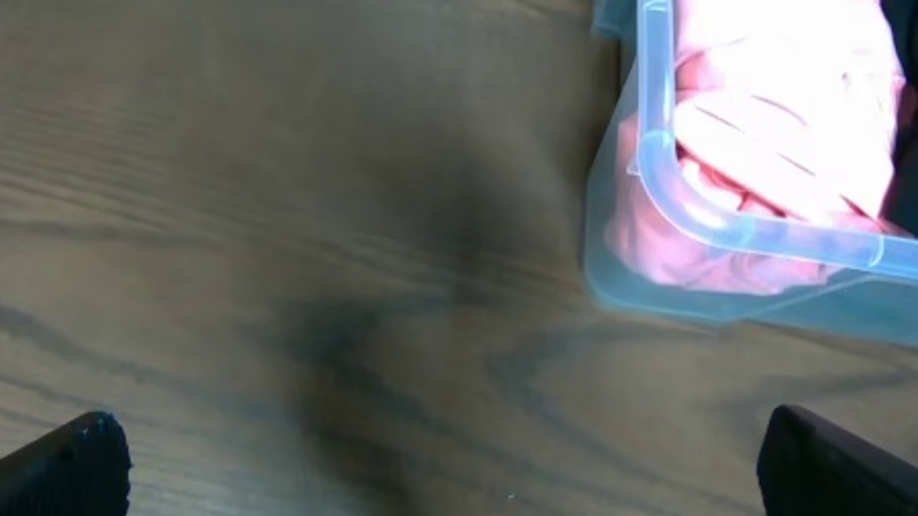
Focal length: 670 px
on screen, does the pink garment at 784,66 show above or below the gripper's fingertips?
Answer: above
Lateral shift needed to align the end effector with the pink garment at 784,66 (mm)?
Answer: 133 mm to the right
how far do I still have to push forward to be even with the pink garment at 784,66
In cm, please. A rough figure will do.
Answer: 17 cm
